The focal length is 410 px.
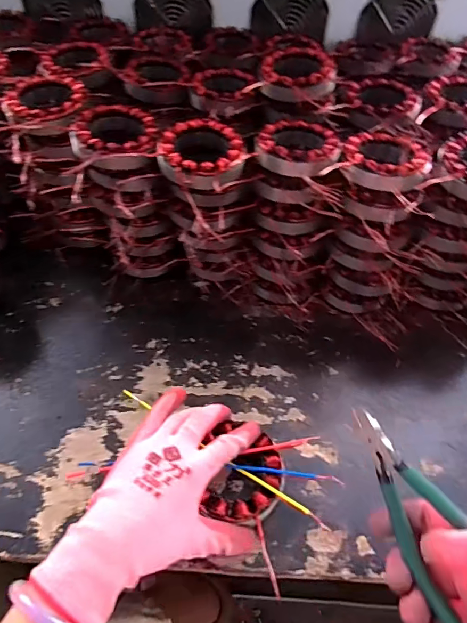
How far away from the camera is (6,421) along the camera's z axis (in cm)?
41.0

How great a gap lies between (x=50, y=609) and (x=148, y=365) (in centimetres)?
24.3

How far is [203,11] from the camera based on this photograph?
23.22 inches

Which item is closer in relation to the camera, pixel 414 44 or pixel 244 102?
pixel 244 102

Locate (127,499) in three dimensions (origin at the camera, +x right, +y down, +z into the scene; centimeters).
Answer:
(-7.5, 13.2, 29.5)

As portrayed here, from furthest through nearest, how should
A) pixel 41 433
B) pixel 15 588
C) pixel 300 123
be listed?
pixel 300 123 > pixel 41 433 > pixel 15 588

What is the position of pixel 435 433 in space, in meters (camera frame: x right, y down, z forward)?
(0.205, 0.123, 0.426)

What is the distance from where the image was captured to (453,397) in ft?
1.50

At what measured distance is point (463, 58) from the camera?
58.1cm

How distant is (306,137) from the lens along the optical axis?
44.3 cm

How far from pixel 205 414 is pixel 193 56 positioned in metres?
0.47

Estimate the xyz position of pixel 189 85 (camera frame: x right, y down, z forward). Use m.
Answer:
(-0.053, -0.272, 0.491)

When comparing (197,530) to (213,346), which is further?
(213,346)

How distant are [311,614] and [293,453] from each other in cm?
57.3

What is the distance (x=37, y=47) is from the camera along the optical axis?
508 millimetres

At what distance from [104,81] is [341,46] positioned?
341 millimetres

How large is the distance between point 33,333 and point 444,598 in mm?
455

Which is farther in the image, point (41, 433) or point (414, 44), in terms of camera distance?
point (414, 44)

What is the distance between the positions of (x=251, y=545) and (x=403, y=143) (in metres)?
0.41

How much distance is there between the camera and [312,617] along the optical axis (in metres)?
0.78

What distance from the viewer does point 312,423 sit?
1.408 ft

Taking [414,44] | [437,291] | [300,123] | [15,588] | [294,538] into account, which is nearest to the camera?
[15,588]

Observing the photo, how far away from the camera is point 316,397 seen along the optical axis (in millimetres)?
447
